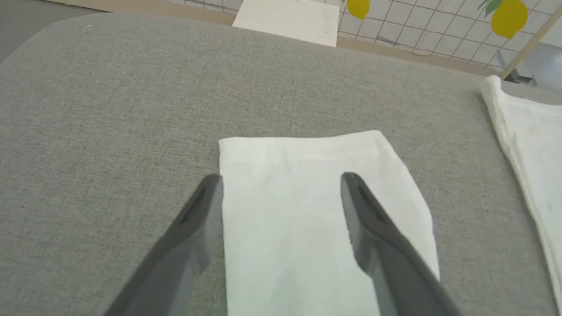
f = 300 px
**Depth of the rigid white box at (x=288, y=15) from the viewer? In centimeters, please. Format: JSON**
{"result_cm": 68.3}

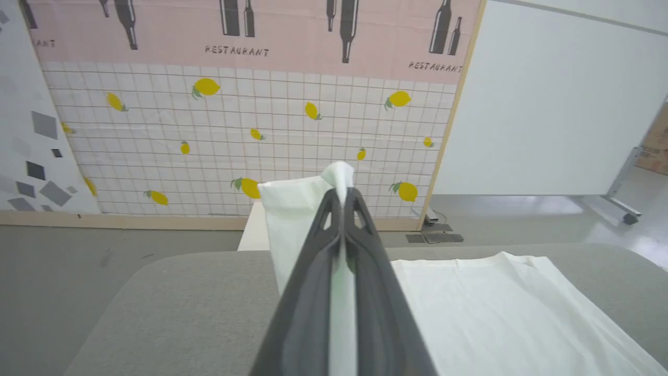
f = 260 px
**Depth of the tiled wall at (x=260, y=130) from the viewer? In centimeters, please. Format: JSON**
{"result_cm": 84.8}

